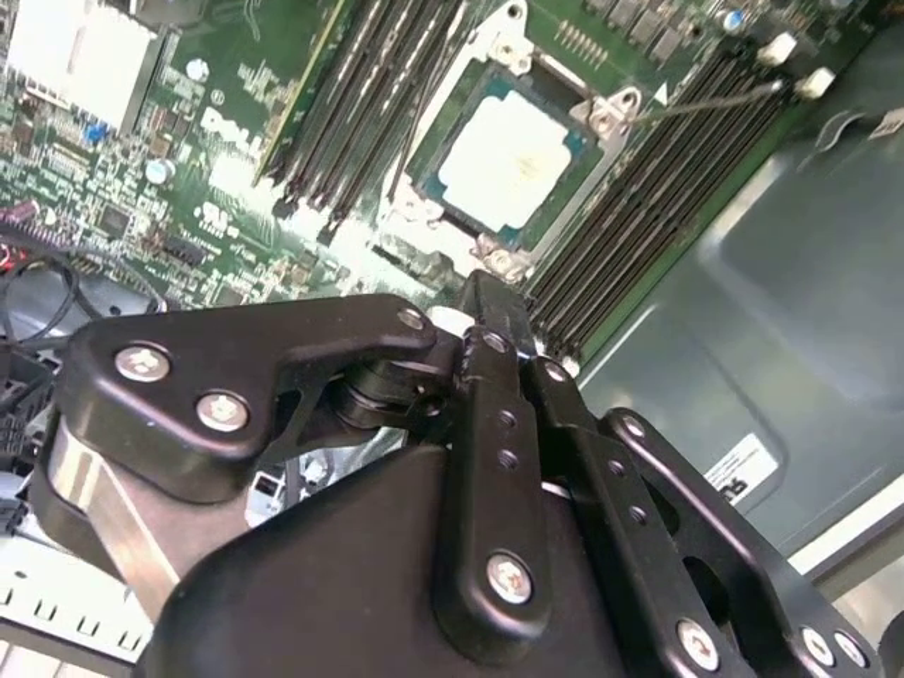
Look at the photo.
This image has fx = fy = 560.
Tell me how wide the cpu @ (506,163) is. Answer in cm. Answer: 4.5 cm.
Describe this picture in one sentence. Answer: A black robotic gripper with silver screws reaches over a green circuit board that has a processor and rows of black memory slots, inside an open metal case.
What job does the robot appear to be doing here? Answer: It seems to be working on the inside of an opened computer, near the processor socket.
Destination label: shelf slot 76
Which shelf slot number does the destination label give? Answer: Slot 76
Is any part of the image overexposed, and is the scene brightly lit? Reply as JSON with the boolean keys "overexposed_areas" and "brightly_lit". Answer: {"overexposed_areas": true, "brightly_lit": true}
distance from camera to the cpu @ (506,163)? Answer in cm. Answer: 22.8 cm.
